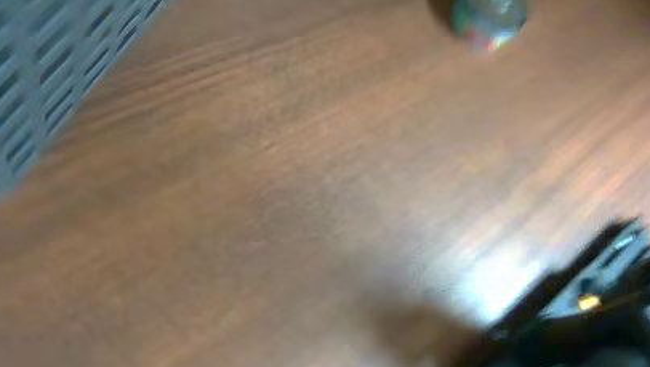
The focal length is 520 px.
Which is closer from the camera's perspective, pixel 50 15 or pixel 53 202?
pixel 50 15

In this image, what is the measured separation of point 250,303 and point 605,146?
0.44 m

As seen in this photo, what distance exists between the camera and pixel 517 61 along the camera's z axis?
575 mm

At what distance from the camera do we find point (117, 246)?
0.37 meters

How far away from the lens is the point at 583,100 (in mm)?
591

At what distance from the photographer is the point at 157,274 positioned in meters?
0.37

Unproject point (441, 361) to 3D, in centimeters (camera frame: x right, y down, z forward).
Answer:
(9.7, 14.8, 41.8)

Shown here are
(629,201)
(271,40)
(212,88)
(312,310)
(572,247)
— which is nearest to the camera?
(312,310)

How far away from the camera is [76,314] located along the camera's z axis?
1.137 feet

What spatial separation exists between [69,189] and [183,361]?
0.475ft

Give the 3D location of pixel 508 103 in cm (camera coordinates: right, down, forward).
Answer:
(19.4, -8.4, 54.8)

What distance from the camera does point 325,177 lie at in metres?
0.45

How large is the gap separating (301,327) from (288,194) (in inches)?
4.23

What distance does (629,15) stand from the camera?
0.68m

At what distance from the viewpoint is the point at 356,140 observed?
0.47m

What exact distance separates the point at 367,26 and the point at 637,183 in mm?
352

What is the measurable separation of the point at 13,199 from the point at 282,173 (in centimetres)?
19.2

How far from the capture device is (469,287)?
0.45 meters

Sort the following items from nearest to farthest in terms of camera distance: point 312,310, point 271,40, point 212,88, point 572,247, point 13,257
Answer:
point 13,257 → point 312,310 → point 212,88 → point 271,40 → point 572,247

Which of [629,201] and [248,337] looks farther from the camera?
[629,201]

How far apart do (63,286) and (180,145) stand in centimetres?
13.2

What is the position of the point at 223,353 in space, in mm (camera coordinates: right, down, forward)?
(-72, 122, 367)

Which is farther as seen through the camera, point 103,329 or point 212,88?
point 212,88
